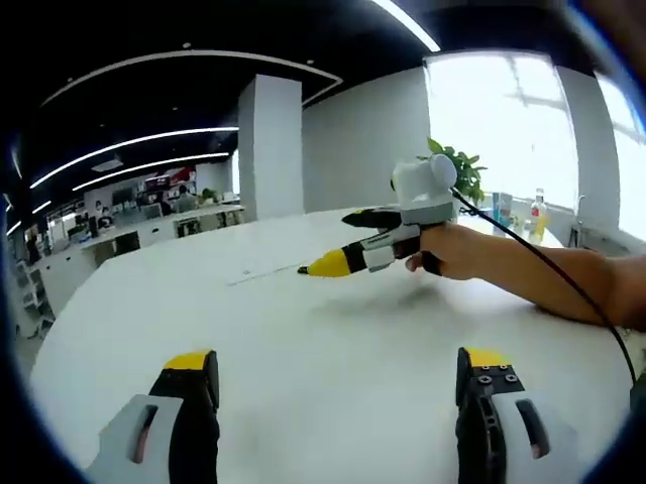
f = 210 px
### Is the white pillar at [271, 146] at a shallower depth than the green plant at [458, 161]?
No.

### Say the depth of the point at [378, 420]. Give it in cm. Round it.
11 cm.

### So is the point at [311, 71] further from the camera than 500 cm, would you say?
No.

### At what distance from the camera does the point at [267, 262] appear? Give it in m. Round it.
0.41 m.

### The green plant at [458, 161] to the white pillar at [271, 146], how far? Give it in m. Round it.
2.30 m.

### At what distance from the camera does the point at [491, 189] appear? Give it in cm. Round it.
172 cm.

